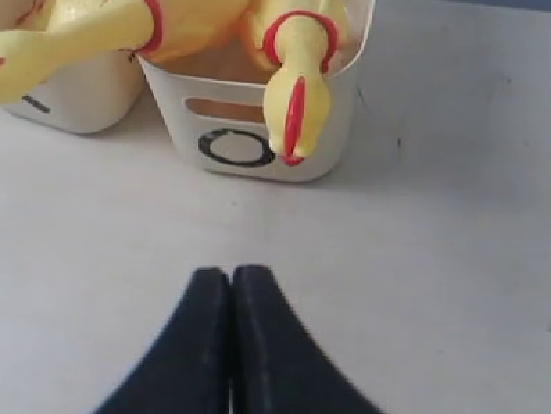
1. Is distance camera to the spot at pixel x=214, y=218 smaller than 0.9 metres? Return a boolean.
True
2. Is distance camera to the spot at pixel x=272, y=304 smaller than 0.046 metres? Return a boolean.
False
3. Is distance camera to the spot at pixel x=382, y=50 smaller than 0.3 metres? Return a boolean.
False
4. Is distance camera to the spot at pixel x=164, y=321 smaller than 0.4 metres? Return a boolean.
False
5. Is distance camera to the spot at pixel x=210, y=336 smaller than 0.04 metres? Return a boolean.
False
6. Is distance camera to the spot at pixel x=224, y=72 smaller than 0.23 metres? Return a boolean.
False
